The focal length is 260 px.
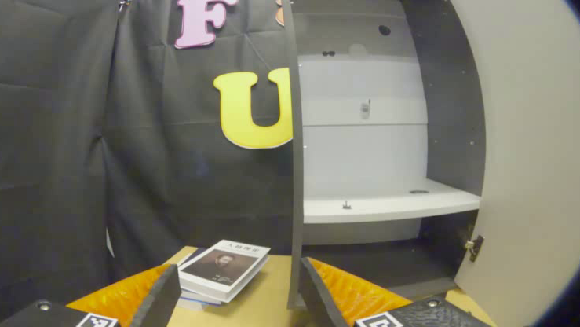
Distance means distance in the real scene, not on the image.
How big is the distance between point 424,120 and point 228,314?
2.565 ft

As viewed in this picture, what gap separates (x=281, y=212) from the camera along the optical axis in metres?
0.893

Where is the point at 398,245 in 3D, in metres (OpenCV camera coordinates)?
(0.315, 0.261, 0.630)

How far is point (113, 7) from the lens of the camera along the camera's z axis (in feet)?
2.605

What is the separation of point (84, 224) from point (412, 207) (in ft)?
3.514

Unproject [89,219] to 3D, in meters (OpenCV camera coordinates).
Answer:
(-0.777, 0.278, 0.738)

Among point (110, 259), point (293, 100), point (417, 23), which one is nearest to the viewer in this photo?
point (293, 100)

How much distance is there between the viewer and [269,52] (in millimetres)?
877

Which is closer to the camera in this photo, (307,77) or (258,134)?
(307,77)

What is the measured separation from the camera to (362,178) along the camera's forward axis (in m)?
0.678

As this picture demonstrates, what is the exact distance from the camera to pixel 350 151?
0.673m

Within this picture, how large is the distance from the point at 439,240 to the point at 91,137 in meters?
1.254

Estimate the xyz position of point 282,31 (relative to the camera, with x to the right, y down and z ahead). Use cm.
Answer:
(-0.7, -59.6, 87.7)

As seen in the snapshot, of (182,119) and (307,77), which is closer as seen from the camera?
(307,77)

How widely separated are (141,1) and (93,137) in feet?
2.719

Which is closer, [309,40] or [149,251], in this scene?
[309,40]

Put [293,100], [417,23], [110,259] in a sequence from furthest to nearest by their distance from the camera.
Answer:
[110,259] → [417,23] → [293,100]

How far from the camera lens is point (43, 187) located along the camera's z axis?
0.546m

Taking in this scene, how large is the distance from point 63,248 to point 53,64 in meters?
0.817

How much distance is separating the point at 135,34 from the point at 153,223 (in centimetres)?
100.2

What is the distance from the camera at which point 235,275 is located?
55.0 cm

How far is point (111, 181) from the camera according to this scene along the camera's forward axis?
881 mm

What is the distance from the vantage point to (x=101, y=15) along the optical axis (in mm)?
736
